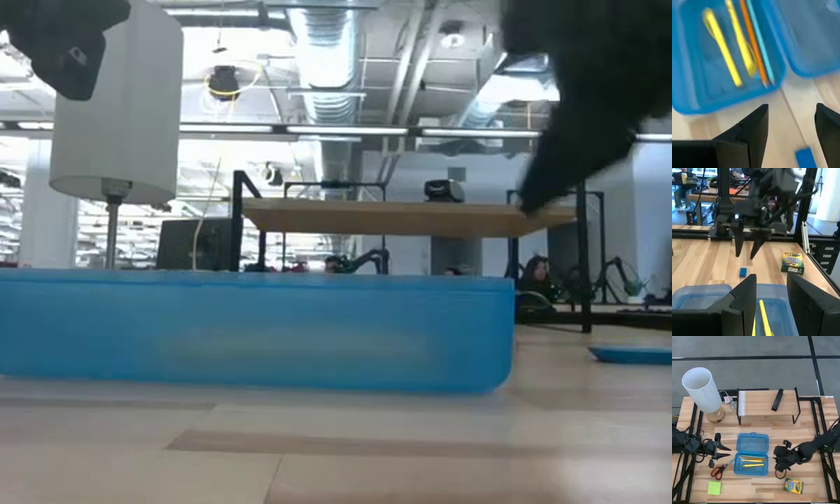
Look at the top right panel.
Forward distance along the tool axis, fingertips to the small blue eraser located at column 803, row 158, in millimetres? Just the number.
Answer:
41
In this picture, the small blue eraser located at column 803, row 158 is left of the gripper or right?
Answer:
right
